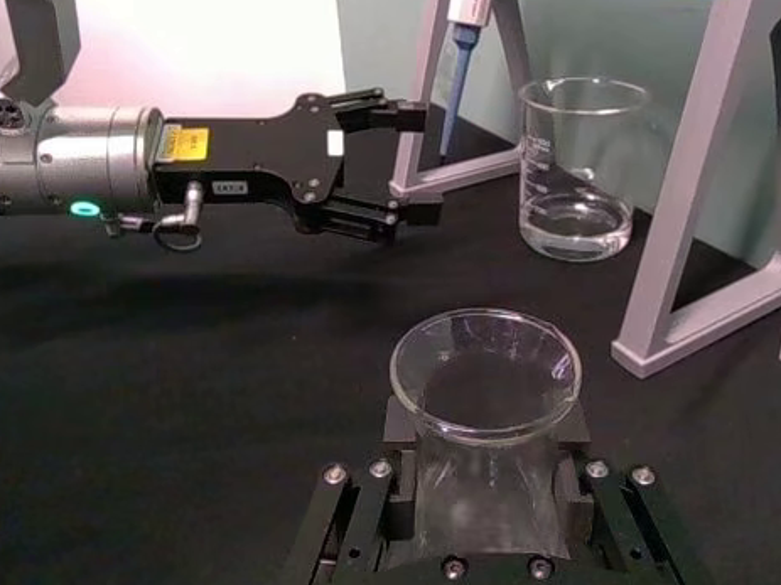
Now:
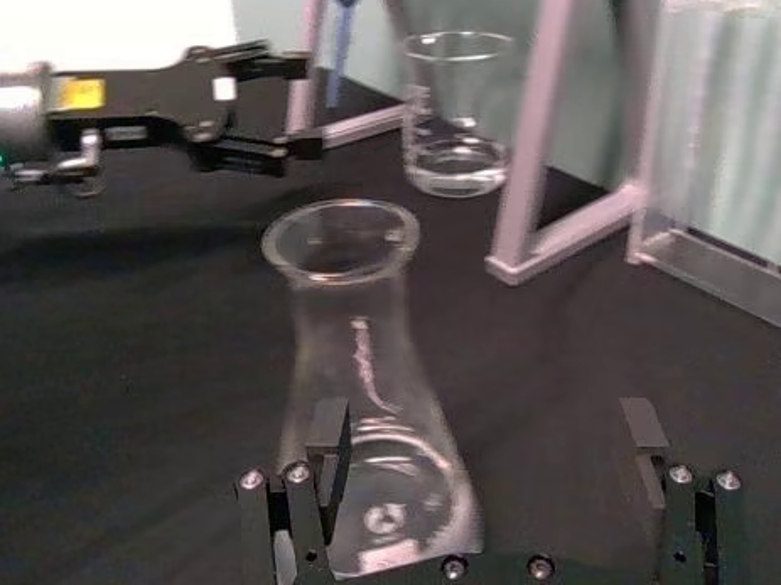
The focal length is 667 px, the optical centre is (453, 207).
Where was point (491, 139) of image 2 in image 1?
[615, 196]
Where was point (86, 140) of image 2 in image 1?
[189, 195]
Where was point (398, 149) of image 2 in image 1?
[511, 199]
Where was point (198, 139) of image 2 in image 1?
[305, 199]
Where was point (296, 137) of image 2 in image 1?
[409, 201]
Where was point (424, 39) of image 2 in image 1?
[546, 85]
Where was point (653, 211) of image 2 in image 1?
out of view
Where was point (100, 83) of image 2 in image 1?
[208, 133]
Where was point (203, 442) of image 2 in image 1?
[287, 547]
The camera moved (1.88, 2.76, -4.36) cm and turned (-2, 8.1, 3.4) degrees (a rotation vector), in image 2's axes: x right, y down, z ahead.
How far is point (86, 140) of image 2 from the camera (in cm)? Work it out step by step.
In image 1: (189, 195)
Lens distortion: small
Without the rotation = (189, 195) rotated by (2, -8.1, -3.4) degrees = (71, 190)
Disparity in y = 190 − 140 = 50 px
Pixels from centre = 190 − 207 = -17 px
Depth = (focal length × move down − pixels from centre × move ahead) / disparity = (667 × 2.76 − (-17) × (-4.36)) / 50 = (1840.92 − 74.12) / 50 = 1766.8 / 50 = 35.3 cm
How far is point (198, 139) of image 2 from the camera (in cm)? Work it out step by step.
In image 1: (305, 199)
Lens distortion: small
Without the rotation = (305, 199) rotated by (2, -8.1, -3.4) degrees = (201, 187)
Disparity in y = 187 − 139 = 48 px
Pixels from centre = 187 − 207 = -20 px
Depth = (focal length × move down − pixels from centre × move ahead) / disparity = (667 × 2.76 − (-20) × (-4.36)) / 48 = (1840.92 − 87.2) / 48 = 1753.72 / 48 = 36.5 cm
